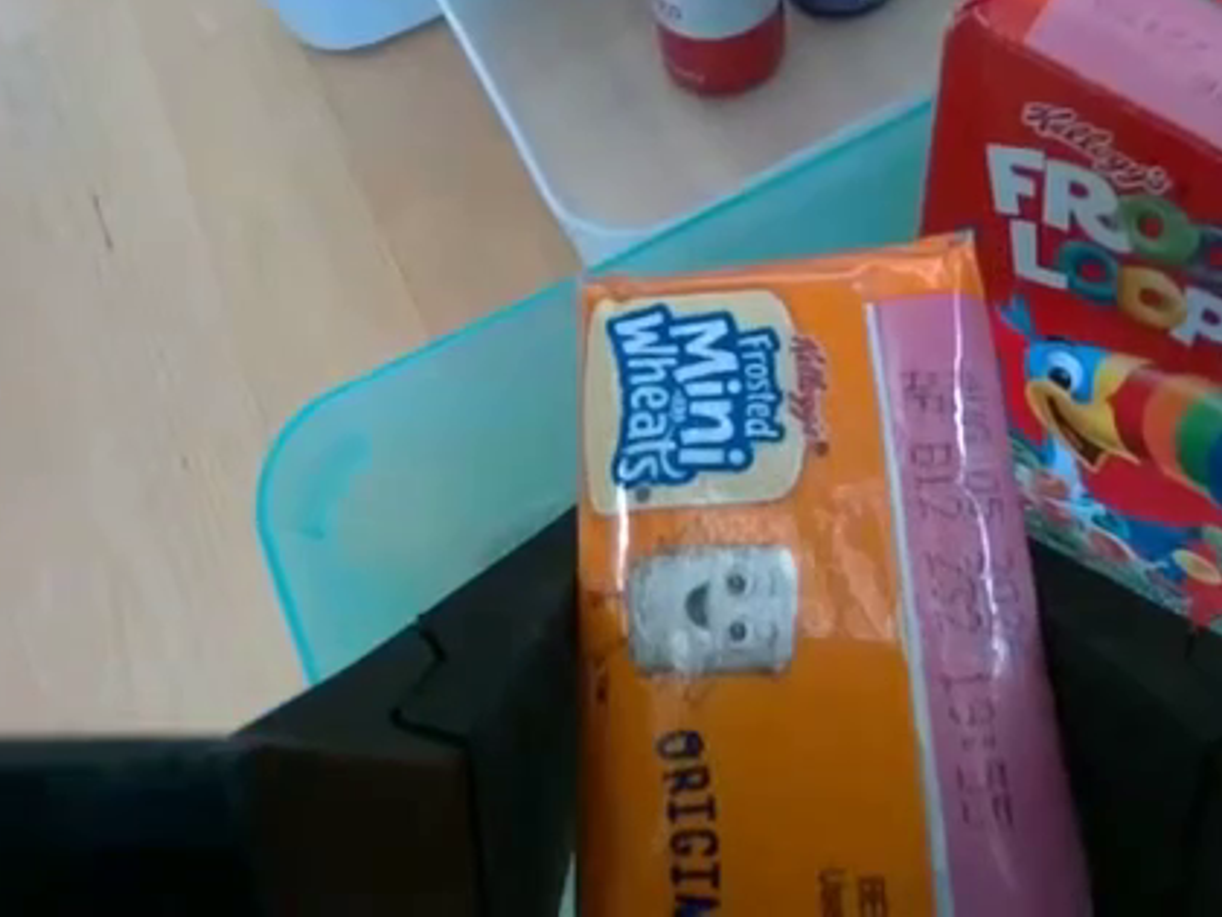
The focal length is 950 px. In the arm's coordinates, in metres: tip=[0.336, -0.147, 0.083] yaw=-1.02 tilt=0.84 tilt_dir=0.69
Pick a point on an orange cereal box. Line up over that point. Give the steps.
Orange cereal box: pixel (824, 775)
Going straight down, the gripper lands at: (785, 548)
Error right in the image ≈ 0.003 m
Error up in the image ≈ -0.027 m
Image right, in the arm's axes = (cos(yaw), sin(yaw)) = (cos(-1.02), sin(-1.02)) = (0.523, -0.852)
Image up, in the arm's axes = (-sin(yaw), cos(yaw)) = (0.852, 0.523)
Move = error right * image right + error up * image up = 0.003 * (0.523, -0.852) + (-0.027) * (0.852, 0.523) = (-0.021, -0.017) m
Goal = tip + move = (0.336, -0.147) + (-0.021, -0.017) = (0.315, -0.164) m
Distance to move = sqrt((-0.021)^2 + (-0.017)^2) = 0.027 m
Lined up before moving (within 0.02 m)? 0.027 >= 0.02, so no
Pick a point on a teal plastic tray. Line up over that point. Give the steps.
Teal plastic tray: pixel (417, 475)
Going straight down, the gripper lands at: (785, 548)
Error right in the image ≈ -0.066 m
Error up in the image ≈ 0.028 m
Image right, in the arm's axes = (cos(yaw), sin(yaw)) = (cos(-1.02), sin(-1.02)) = (0.523, -0.852)
Image up, in the arm's axes = (-sin(yaw), cos(yaw)) = (0.852, 0.523)
Move = error right * image right + error up * image up = -0.066 * (0.523, -0.852) + 0.028 * (0.852, 0.523) = (-0.011, 0.071) m
Goal = tip + move = (0.336, -0.147) + (-0.011, 0.071) = (0.325, -0.076) m
Distance to move = sqrt((-0.011)^2 + 0.071^2) = 0.072 m
Lined up before moving (within 0.02 m)? 0.072 >= 0.02, so no
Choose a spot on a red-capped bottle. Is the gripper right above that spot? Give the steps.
Red-capped bottle: pixel (740, 10)
Going straight down, the gripper lands at: (785, 548)
Error right in the image ≈ -0.008 m
Error up in the image ≈ 0.157 m
Image right, in the arm's axes = (cos(yaw), sin(yaw)) = (cos(-1.02), sin(-1.02)) = (0.523, -0.852)
Image up, in the arm's axes = (-sin(yaw), cos(yaw)) = (0.852, 0.523)
Move = error right * image right + error up * image up = -0.008 * (0.523, -0.852) + 0.157 * (0.852, 0.523) = (0.130, 0.089) m
Goal = tip + move = (0.336, -0.147) + (0.130, 0.089) = (0.466, -0.058) m
Distance to move = sqrt(0.130^2 + 0.089^2) = 0.158 m
Lined up (within 0.02 m)? 0.158 >= 0.02, so no
